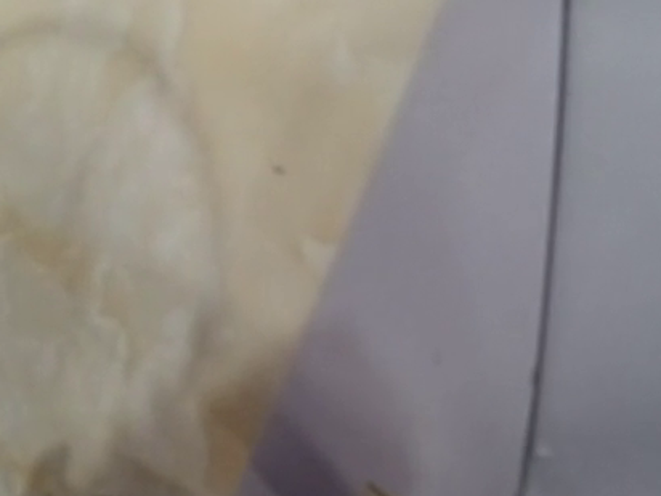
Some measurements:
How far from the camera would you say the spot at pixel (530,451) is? about 121 millimeters
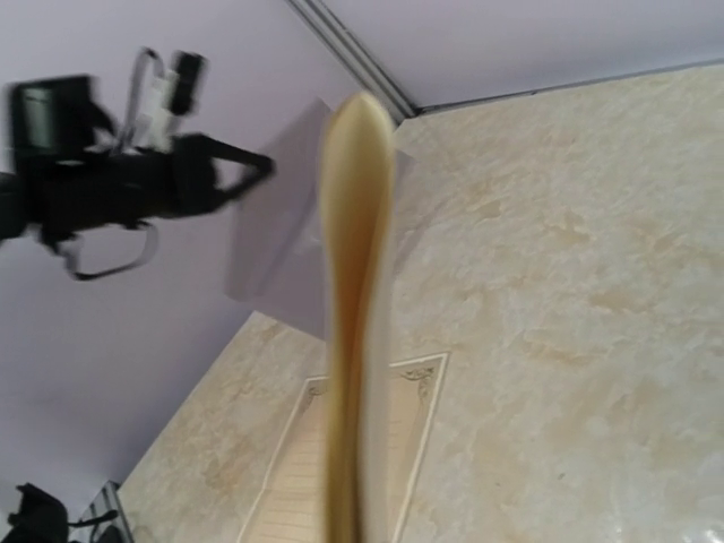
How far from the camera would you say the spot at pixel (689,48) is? about 506 millimeters
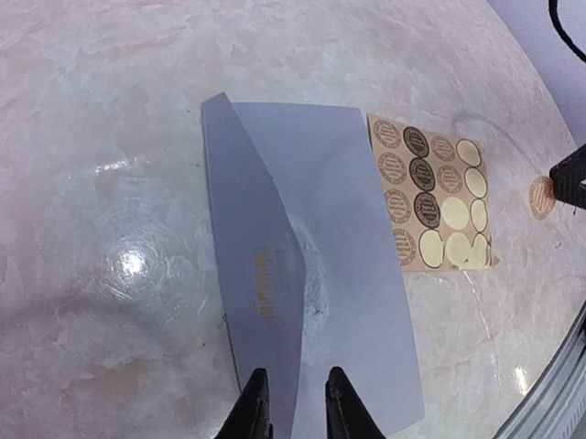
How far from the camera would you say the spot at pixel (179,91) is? about 182 millimeters
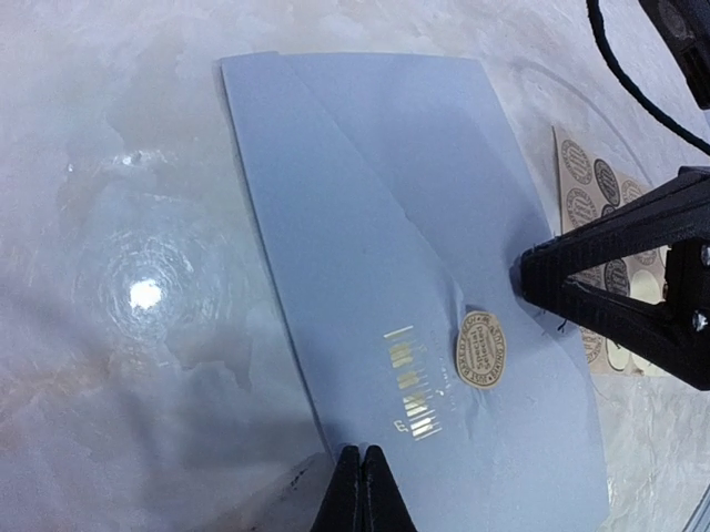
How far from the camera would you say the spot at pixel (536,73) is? about 174 millimeters
